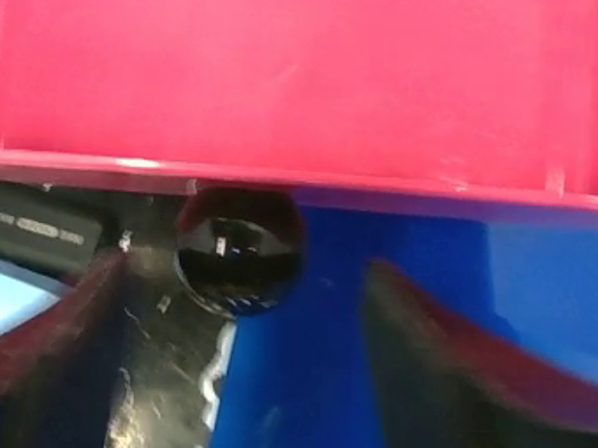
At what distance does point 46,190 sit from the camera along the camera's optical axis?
23.6 cm

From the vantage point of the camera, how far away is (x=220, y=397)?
0.204m

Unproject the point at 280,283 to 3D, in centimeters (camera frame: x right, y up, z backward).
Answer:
(-0.4, -1.3, -15.0)

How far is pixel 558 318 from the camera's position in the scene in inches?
8.13

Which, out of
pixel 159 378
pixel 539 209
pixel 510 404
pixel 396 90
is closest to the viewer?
pixel 510 404

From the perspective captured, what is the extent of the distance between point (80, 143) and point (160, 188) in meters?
0.027

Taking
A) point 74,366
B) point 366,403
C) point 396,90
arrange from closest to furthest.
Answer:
1. point 74,366
2. point 396,90
3. point 366,403

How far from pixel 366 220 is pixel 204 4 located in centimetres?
8.5

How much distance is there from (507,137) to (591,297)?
0.072 meters

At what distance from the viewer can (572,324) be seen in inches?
8.11

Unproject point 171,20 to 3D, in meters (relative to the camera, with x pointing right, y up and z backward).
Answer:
(-0.033, 0.053, -0.173)

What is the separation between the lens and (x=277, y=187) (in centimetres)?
14.7

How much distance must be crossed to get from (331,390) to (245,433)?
2.7 cm

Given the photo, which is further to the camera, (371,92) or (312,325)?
(312,325)

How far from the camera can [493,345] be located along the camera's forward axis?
9.7cm

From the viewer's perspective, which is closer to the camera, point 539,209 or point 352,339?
point 539,209

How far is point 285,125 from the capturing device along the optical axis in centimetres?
16.7

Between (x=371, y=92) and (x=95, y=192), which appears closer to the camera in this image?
(x=371, y=92)

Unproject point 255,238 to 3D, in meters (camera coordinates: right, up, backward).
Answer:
(-0.009, -0.003, -0.146)

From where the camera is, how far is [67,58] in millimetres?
174

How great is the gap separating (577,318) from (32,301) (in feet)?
0.543

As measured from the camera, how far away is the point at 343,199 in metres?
0.159
